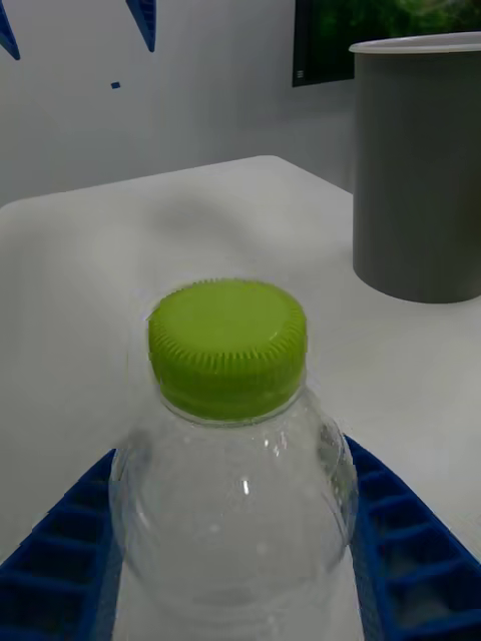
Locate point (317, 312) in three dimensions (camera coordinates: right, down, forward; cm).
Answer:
(8.6, -1.2, 42.3)

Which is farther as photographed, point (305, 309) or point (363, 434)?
point (305, 309)

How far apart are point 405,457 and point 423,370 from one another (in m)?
0.10

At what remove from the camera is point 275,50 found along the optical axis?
1.61 metres

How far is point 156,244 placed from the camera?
58.2cm

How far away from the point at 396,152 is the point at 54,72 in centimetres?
146.4

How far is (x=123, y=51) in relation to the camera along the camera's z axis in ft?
4.60

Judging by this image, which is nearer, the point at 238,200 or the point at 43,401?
the point at 43,401

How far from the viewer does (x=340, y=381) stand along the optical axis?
342 millimetres

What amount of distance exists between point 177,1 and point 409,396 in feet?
5.42

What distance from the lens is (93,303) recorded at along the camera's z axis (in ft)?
1.52

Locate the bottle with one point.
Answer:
(233, 481)

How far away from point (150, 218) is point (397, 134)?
1.419ft

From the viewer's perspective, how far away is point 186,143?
1.68 meters

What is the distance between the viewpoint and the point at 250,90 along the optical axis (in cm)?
165.6

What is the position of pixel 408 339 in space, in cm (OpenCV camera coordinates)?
(16.6, 1.5, 37.9)

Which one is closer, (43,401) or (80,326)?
(43,401)

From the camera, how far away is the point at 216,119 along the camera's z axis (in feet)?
5.48
